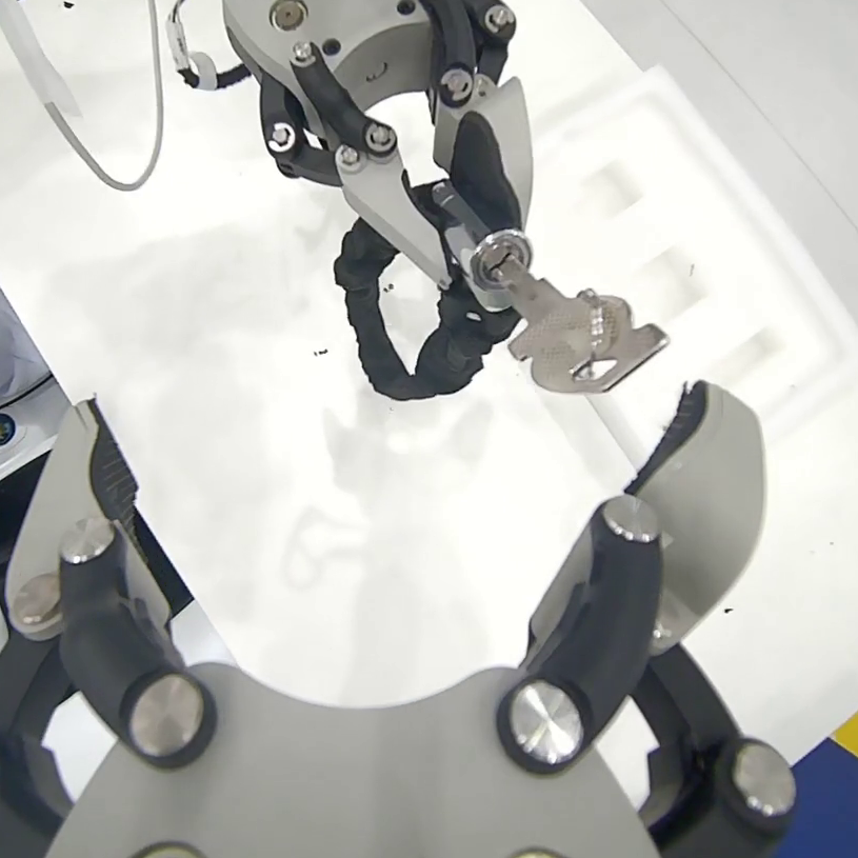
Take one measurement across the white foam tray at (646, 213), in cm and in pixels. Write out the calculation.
Actual size ≈ 31.3 cm
Edges: (562, 123), (772, 439)
Size in pixels = √((772 − 562)² + (439 − 123)²) = 379 px
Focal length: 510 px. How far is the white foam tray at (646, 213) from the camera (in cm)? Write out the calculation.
Distance from the camera = focal length × actual size ÷ size in pixels = 510 × 31.3 ÷ 379 = 42.1 cm
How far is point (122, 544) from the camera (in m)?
0.084
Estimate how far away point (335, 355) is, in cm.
44.7
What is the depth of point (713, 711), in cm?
7.3
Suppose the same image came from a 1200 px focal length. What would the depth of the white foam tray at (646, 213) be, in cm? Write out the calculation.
Distance from the camera = focal length × actual size ÷ size in pixels = 1200 × 31.3 ÷ 379 = 99.1 cm
